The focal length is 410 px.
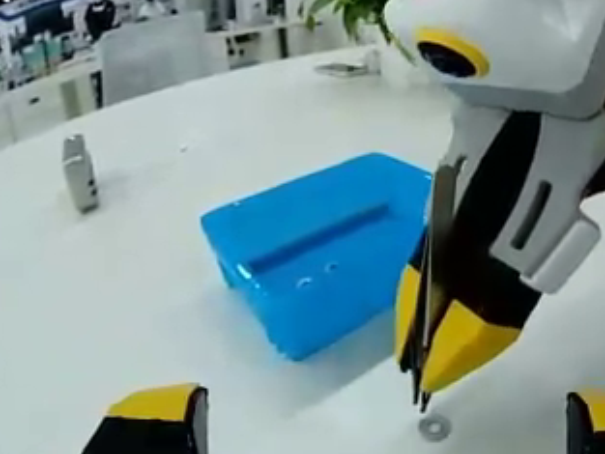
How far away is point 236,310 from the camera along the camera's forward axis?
0.935 feet

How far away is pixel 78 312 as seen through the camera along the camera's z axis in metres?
0.30

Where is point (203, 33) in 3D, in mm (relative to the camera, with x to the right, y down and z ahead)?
(-458, -805, 1584)

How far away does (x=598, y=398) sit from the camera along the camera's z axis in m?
0.08

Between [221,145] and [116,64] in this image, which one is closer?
[221,145]

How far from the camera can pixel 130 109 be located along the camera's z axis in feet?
2.96

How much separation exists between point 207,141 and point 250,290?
0.43 metres

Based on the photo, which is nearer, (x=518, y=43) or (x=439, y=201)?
(x=518, y=43)

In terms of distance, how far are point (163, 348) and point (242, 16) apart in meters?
3.24

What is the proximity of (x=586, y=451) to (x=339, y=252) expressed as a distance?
26.0cm

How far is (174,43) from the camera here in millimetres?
1525

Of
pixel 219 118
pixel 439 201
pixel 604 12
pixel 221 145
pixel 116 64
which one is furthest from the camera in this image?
pixel 116 64

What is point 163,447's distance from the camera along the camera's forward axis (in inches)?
3.13

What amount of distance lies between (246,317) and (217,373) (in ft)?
0.17

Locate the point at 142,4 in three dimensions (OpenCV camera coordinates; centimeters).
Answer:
(-209.5, -257.7, 417.5)

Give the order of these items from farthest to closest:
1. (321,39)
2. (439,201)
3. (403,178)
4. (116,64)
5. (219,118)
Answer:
(321,39)
(116,64)
(219,118)
(403,178)
(439,201)

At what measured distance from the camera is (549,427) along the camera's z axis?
16.3cm

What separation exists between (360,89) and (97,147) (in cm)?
51.6

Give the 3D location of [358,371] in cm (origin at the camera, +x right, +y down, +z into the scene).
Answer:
(3.0, 8.4, 22.5)

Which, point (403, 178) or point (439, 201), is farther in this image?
point (403, 178)

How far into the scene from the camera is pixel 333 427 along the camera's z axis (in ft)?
0.64

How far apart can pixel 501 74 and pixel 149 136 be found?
0.67m

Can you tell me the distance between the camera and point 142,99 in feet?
3.21
